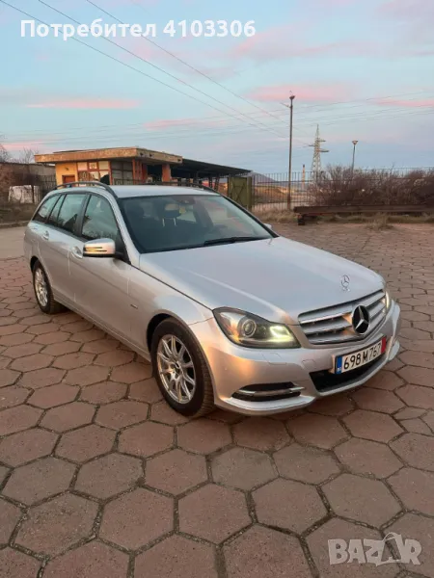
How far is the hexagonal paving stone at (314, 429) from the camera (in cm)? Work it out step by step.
Endpoints: (288, 424), (347, 436)
True span ≈ 37.8 cm
Span in pixels = √((347 − 288)² + (436 − 424)²) = 60 px
Focal length ≈ 400 px
Depth = focal length × true span / span in pixels = 400 × 37.8 / 60 = 252.0 cm
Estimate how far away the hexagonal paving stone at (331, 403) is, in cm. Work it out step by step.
Endpoints: (308, 410), (353, 401)
True span ≈ 31.9 cm
Span in pixels = √((353 − 308)² + (410 − 401)²) = 46 px
Depth = focal length × true span / span in pixels = 400 × 31.9 / 46 = 277.4 cm
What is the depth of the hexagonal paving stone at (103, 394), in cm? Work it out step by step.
Endpoints: (81, 399), (126, 387)
True span ≈ 35.0 cm
Span in pixels = √((126 − 81)² + (399 − 387)²) = 47 px
Depth = focal length × true span / span in pixels = 400 × 35.0 / 47 = 297.9 cm
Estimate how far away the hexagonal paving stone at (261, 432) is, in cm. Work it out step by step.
Endpoints: (233, 436), (289, 436)
True span ≈ 35.2 cm
Span in pixels = 289 − 233 = 56 px
Depth = focal length × true span / span in pixels = 400 × 35.2 / 56 = 251.4 cm
